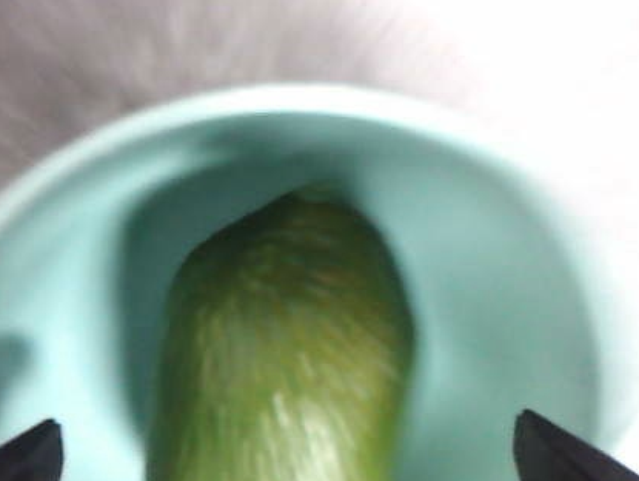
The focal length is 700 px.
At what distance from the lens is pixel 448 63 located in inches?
6.23

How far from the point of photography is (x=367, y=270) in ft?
0.43

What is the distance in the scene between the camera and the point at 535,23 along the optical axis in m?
0.16

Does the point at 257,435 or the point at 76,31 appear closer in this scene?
the point at 257,435

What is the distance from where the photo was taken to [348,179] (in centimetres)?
15.8

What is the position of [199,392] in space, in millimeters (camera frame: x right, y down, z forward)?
(-21, 27, 120)

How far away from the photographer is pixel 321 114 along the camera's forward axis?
0.472ft

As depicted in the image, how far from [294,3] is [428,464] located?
0.11 metres

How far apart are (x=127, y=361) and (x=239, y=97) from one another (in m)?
0.07

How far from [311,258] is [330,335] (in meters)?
0.01

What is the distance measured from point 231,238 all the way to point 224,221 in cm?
2.5

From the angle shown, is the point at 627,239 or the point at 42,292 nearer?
the point at 42,292

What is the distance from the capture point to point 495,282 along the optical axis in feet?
0.58

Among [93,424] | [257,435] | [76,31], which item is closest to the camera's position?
[257,435]

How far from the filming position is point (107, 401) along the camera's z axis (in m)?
0.16

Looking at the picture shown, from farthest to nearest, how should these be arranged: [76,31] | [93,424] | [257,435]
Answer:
[93,424] > [76,31] > [257,435]

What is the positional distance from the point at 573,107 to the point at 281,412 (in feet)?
0.33

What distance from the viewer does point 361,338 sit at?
124 mm

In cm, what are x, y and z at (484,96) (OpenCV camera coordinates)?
(3.7, -3.3, 16.2)

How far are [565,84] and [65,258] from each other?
119 millimetres

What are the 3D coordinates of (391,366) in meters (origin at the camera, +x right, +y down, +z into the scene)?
(0.013, 0.023, 0.127)

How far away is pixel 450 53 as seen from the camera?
0.16 meters

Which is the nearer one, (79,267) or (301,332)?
(301,332)
